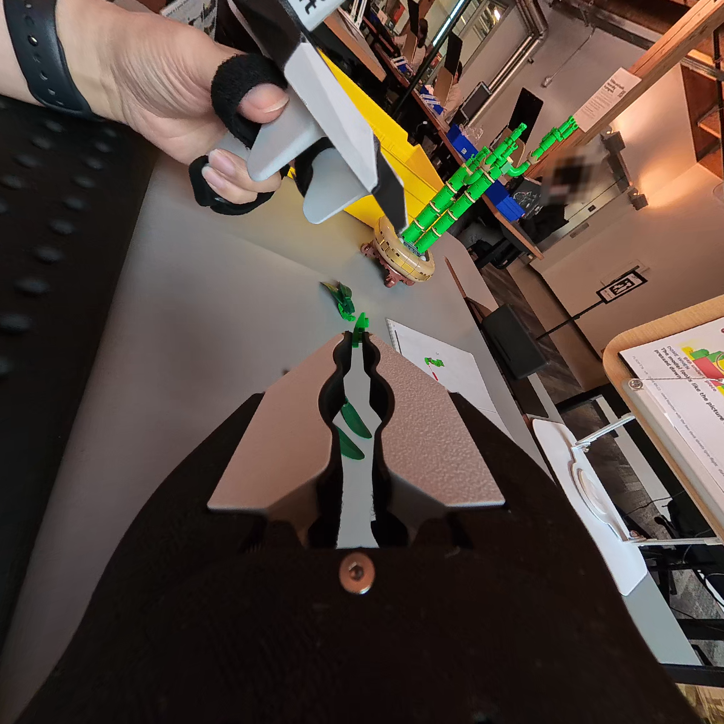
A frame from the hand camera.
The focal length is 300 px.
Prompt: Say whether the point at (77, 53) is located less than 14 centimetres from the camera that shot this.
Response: no

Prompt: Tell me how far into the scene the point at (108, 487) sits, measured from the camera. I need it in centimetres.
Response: 13.4 centimetres, roughly.

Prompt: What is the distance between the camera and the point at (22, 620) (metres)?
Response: Close to 0.103 metres.

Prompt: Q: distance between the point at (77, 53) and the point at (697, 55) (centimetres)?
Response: Around 678.4 centimetres.

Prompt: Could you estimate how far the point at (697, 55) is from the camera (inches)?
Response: Its depth is about 150.4 inches.

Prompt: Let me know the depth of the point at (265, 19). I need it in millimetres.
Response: That's 128 millimetres.

